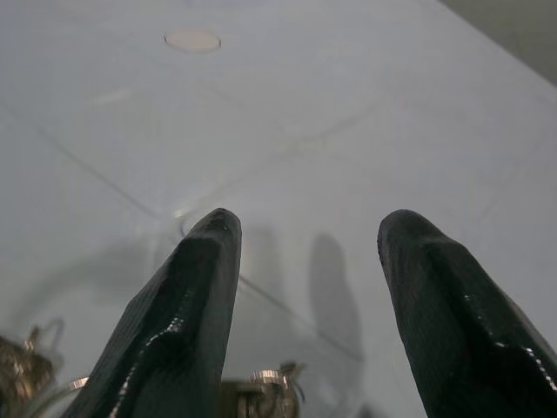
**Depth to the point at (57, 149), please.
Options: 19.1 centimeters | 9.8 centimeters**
19.1 centimeters

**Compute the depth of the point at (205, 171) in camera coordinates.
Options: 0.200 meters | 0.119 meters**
0.200 meters

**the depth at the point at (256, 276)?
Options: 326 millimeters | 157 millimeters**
157 millimeters

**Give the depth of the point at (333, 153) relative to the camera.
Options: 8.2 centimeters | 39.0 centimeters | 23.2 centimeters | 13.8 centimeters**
23.2 centimeters

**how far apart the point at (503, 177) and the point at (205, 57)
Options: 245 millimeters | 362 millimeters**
245 millimeters

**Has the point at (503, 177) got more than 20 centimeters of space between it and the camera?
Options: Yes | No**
Yes

